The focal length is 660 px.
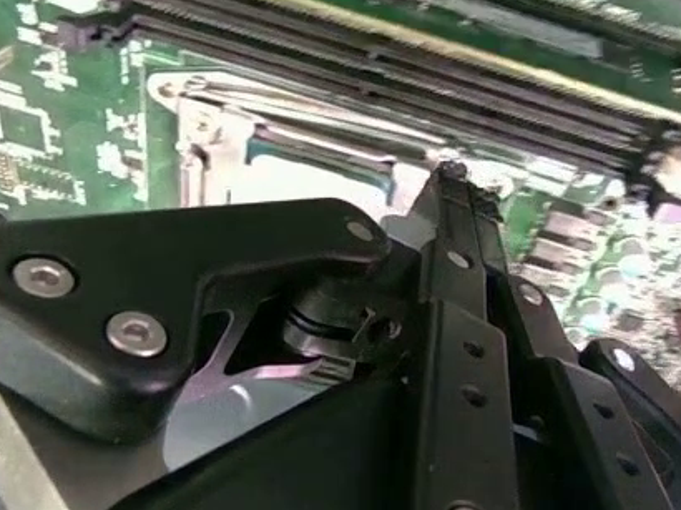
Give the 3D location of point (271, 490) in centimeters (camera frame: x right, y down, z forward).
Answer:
(-0.7, 2.4, 6.6)

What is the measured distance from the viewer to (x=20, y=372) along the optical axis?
0.072 metres

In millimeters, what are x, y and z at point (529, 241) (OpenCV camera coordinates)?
(56, -4, 191)

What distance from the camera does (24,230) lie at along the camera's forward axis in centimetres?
8.1

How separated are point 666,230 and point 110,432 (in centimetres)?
15.9

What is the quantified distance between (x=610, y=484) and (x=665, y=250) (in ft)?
0.421

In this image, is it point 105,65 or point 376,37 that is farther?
point 105,65

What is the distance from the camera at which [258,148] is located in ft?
0.607

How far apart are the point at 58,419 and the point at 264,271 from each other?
1.31 inches

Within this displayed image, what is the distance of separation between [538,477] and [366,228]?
0.054 metres

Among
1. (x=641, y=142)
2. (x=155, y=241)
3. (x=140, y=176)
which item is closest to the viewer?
(x=155, y=241)

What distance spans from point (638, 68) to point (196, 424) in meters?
0.192

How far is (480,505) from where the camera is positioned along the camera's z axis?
0.065 m

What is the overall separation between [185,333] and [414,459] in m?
0.029

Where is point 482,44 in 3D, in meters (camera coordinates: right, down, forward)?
(0.027, -0.041, 0.125)

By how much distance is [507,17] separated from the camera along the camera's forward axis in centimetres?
13.5

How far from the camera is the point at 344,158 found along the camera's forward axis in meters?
0.182

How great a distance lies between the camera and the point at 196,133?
18.5 centimetres

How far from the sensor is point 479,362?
0.287 ft

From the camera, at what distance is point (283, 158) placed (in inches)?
7.20

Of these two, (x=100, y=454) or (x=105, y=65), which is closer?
(x=100, y=454)

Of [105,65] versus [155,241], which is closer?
[155,241]

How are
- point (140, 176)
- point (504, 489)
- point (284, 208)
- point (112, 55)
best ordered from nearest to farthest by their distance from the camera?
point (504, 489), point (284, 208), point (112, 55), point (140, 176)
